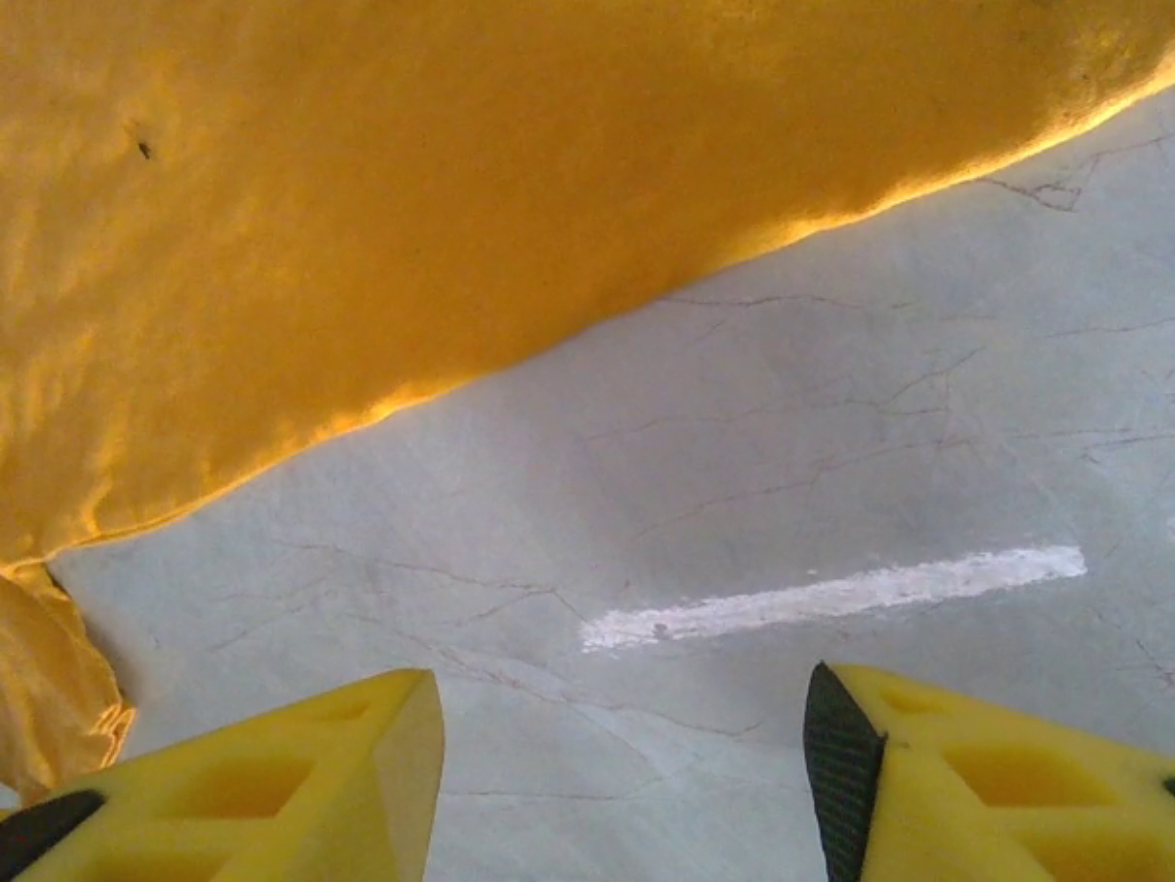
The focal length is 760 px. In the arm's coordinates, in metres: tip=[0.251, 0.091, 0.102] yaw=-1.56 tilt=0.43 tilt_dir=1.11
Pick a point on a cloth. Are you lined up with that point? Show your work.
Cloth: pixel (66, 718)
Where the gripper would land: (776, 470)
Gap right in the picture: about -0.303 m
Gap up in the picture: about -0.152 m
Picture right, in the arm's axes = (cos(yaw), sin(yaw)) = (cos(-1.56), sin(-1.56)) = (0.011, -1.000)
Picture up, in the arm's axes = (-sin(yaw), cos(yaw)) = (1.000, 0.011)
Move = gap right * picture right + gap up * picture up = -0.303 * (0.011, -1.000) + (-0.152) * (1.000, 0.011) = (-0.155, 0.301) m
Target = tip + move = (0.251, 0.091) + (-0.155, 0.301) = (0.096, 0.392) m
Distance to move = sqrt((-0.155)^2 + 0.301^2) = 0.339 m
Lined up (within 0.02 m)? 0.339 >= 0.02, so no
